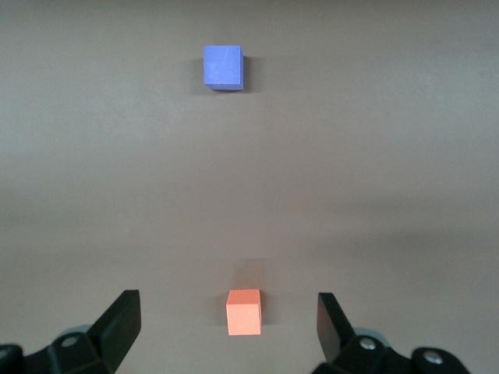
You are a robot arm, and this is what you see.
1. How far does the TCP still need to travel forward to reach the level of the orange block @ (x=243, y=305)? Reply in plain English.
Along where the gripper points, the separation between its tips and the orange block @ (x=243, y=305) is 0.376 m.
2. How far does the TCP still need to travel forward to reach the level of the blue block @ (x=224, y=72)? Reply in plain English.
Along where the gripper points, the separation between its tips and the blue block @ (x=224, y=72) is 0.351 m.
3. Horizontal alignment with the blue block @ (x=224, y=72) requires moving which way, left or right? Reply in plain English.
The blue block @ (x=224, y=72) is positioned to the gripper's left.
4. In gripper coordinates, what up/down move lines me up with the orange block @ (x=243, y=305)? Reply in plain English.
The up/down offset of the orange block @ (x=243, y=305) from the tool axis, in the gripper's own frame, is 0.204 m down.
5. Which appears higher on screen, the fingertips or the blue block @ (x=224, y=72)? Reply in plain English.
In the photo, the blue block @ (x=224, y=72) appears higher than the fingertips.
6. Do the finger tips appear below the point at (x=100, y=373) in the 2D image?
No.
